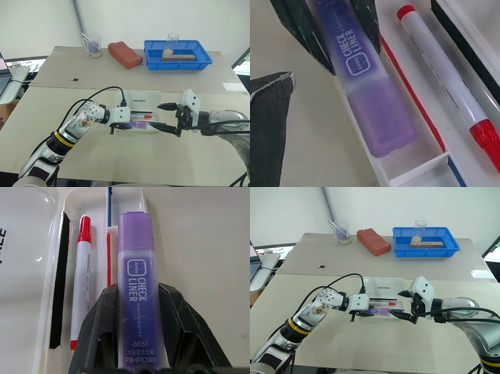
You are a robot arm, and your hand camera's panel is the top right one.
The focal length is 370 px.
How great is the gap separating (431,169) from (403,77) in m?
0.057

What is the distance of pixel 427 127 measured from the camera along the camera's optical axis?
21.9 centimetres

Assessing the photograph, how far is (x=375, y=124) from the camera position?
0.194 m

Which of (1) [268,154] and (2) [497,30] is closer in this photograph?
(1) [268,154]

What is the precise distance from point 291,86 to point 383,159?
0.121 meters

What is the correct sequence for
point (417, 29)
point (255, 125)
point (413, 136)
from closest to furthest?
point (255, 125), point (413, 136), point (417, 29)

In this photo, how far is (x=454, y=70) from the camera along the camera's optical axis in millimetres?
229

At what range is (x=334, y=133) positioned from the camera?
0.220 m

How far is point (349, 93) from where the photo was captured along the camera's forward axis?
19.7cm

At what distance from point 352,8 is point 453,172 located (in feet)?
0.353

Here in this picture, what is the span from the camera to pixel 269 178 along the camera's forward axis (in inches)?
3.31

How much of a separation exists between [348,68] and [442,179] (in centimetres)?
7.9

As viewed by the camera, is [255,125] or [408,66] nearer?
[255,125]

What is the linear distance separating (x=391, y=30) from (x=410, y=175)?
0.329ft

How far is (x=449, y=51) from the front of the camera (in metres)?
0.242

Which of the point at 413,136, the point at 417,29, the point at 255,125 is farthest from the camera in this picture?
the point at 417,29

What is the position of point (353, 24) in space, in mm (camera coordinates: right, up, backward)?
(-12, 39, -207)

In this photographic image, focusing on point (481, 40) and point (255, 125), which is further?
point (481, 40)

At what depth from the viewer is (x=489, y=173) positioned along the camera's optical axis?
20.6 cm

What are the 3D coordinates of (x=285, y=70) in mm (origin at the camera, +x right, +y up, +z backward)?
(-58, 15, -240)

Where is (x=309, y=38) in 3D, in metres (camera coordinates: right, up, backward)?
(-0.035, 0.030, -0.199)

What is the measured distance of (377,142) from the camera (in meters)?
0.195

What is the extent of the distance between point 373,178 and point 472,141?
60mm
